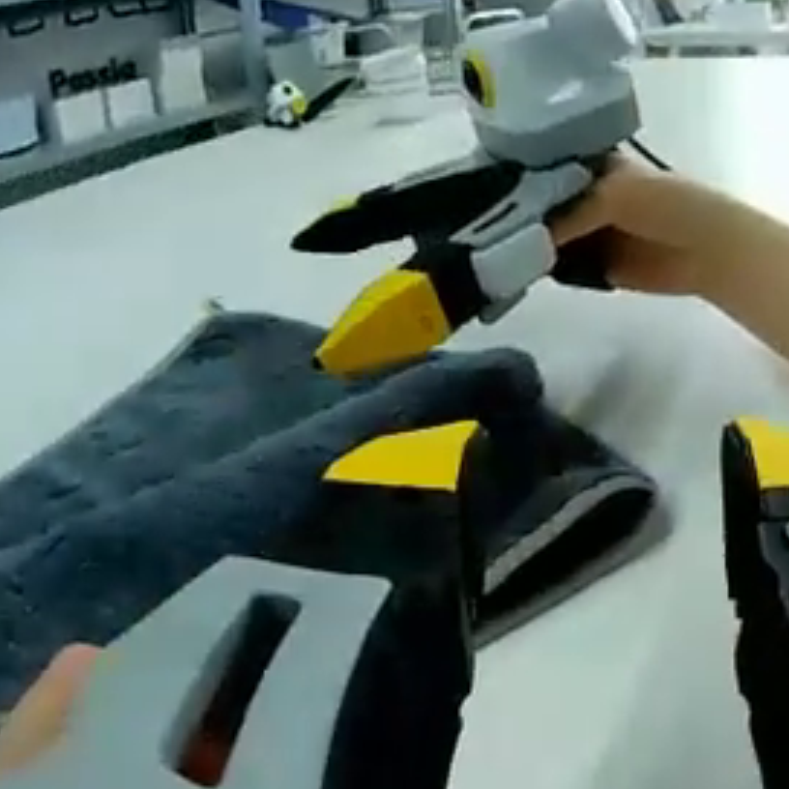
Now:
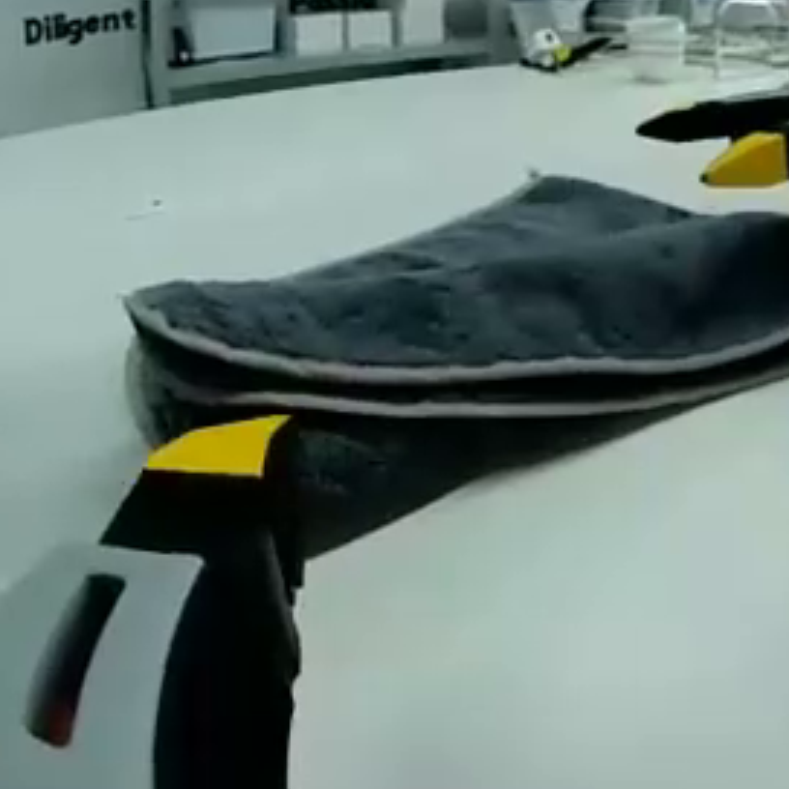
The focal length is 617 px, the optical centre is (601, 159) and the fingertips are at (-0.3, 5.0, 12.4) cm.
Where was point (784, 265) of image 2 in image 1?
[490, 455]
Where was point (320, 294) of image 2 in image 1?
out of view
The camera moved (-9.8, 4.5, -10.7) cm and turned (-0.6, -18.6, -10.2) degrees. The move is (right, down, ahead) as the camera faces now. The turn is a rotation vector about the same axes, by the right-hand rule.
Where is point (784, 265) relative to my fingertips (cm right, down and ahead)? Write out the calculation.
Match in image 1: (490, 455)
Lens distortion: large, but it has little effect on this depth
Corrected for the turn = (490, 455) rotated by (0.6, 18.6, 10.2) degrees = (642, 436)
Disparity in y = 436 - 265 = 171 px
Pixels from centre = 436 - 159 = 277 px
Depth = (focal length * move down - pixels from centre * move ahead) / disparity = (617 * 4.5 - 277 * (-10.7)) / 171 = (2776.5 - (-2963.9)) / 171 = 5740.4 / 171 = 33.6 cm
Right of the camera ≈ 10.4 cm
Down from the camera ≈ 6.0 cm
From the fingertips = (right, down, depth) - fingertips = (10.4, 6.0, 33.6) - (-0.3, 5.0, 12.4) = (10.7, 1.0, 21.2) cm
Between the fingers? no
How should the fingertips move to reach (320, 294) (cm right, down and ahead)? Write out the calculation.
Match in image 1: out of view, so can't triangulate
Depth ≈ 22.9 cm
Right of the camera ≈ -11.5 cm
Down from the camera ≈ 5.5 cm
From the fingertips = (right, down, depth) - fingertips = (-11.5, 5.5, 22.9) - (-0.3, 5.0, 12.4) = (-11.2, 0.5, 10.5) cm
Between the fingers? no
